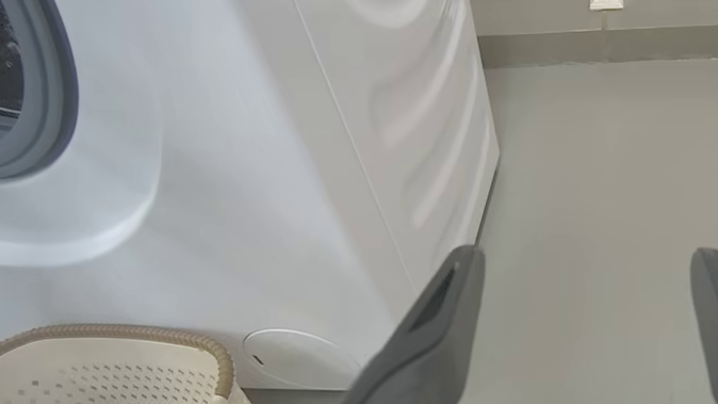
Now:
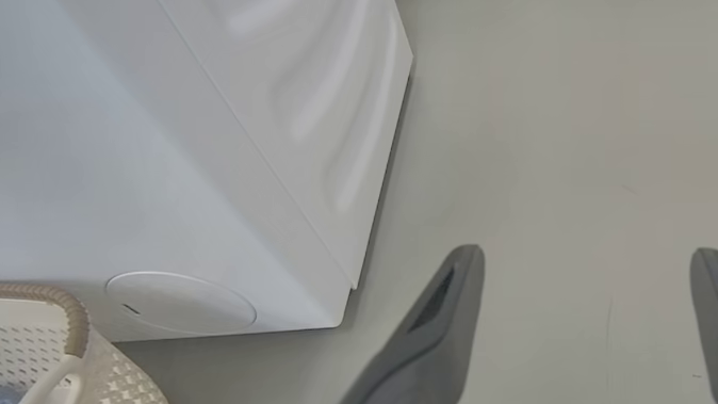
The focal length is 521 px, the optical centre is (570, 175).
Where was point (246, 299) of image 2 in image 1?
[356, 359]
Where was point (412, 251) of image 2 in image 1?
[493, 328]
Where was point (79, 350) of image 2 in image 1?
[226, 392]
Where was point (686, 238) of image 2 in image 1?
out of view
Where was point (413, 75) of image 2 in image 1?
[499, 168]
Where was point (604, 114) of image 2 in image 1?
[669, 215]
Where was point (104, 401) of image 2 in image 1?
out of view
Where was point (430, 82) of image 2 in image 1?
[514, 176]
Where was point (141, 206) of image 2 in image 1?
[297, 274]
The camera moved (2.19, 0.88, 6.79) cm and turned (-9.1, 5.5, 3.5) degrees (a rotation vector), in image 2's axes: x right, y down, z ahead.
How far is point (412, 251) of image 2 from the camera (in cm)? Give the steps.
In image 1: (493, 328)
Lens distortion: small
Without the rotation = (493, 328) rotated by (9.1, -5.5, -3.5) degrees = (451, 249)
Disparity in x = 451 - 412 = 39 px
Pixels from centre = 451 - 570 = -119 px
Depth = (focal length * move right - pixels from centre * move ahead) / disparity = (521 * 2.19 - (-119) * 6.79) / 39 = (1140.99 - (-808.01)) / 39 = 1949 / 39 = 50.0 cm
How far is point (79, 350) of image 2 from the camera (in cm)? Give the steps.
In image 1: (226, 392)
Lens distortion: too large to triangulate
Depth by eye ≈ 32.0 cm
